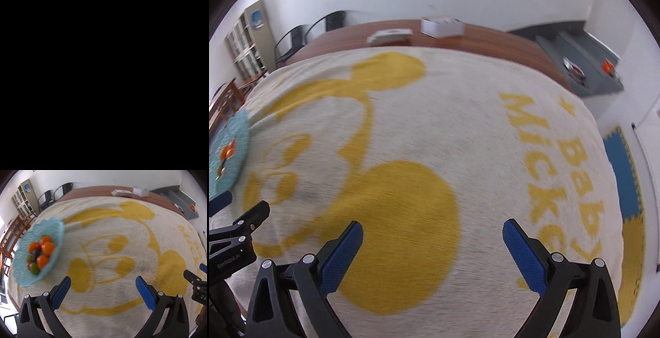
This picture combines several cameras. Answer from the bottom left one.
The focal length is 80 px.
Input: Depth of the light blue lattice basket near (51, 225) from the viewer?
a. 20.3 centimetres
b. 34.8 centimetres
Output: a
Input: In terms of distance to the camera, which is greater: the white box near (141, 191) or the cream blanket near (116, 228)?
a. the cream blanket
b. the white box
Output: b
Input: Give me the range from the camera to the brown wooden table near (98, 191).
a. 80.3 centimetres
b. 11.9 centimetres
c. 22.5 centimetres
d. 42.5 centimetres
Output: d
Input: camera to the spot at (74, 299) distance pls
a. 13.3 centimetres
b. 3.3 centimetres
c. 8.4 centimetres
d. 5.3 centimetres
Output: a
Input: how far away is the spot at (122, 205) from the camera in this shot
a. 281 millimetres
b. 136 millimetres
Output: a
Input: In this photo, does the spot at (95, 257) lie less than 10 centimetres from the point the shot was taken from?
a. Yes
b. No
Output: b
